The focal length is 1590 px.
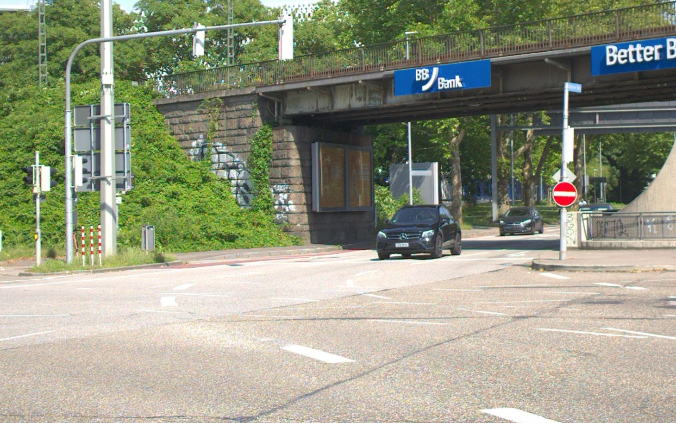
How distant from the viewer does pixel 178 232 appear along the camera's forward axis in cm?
5890

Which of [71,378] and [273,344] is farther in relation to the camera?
[273,344]

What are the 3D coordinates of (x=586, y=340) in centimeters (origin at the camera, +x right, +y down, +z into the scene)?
(221, 114, 1409)

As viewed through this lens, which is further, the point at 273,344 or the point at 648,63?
the point at 648,63

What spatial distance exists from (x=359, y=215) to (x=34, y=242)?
50.9 feet

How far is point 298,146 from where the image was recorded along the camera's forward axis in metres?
63.1

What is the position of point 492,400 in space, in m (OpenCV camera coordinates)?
(0.99, 1.20, 10.22)

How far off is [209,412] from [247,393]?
0.78 metres

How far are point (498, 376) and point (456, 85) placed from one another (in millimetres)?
43604

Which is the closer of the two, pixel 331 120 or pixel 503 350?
pixel 503 350

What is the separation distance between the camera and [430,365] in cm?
1208

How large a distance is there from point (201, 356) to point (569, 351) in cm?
304

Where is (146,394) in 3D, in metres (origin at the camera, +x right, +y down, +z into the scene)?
(-1.30, 1.23, 10.74)

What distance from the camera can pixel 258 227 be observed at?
2391 inches

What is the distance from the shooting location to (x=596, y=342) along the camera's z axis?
46.0ft

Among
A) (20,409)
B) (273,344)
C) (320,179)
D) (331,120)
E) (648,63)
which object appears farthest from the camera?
(331,120)

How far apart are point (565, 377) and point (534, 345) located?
7.69ft

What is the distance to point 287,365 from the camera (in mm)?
12306

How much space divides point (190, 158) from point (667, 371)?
55.9 meters

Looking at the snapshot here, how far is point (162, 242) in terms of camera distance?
48510 millimetres

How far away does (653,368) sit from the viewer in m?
11.7

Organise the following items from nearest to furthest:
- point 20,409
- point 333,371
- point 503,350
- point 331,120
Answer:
point 20,409
point 333,371
point 503,350
point 331,120

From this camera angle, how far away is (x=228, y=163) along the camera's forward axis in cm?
6610
